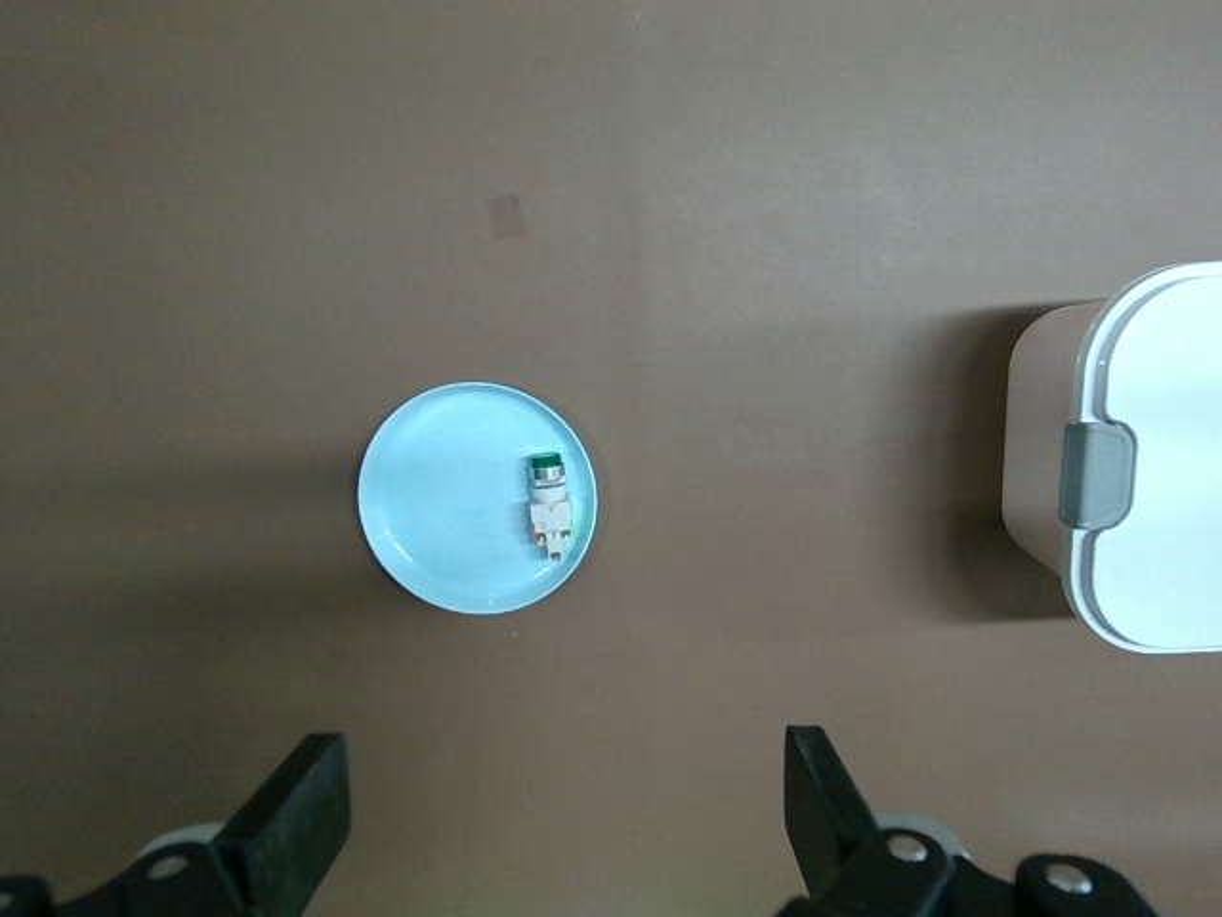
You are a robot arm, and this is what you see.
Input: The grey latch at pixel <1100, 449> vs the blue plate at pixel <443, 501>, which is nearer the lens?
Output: the grey latch
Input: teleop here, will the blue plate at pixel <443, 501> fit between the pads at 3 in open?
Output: no
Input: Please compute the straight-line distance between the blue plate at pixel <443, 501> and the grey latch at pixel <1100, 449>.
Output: approx. 18 in
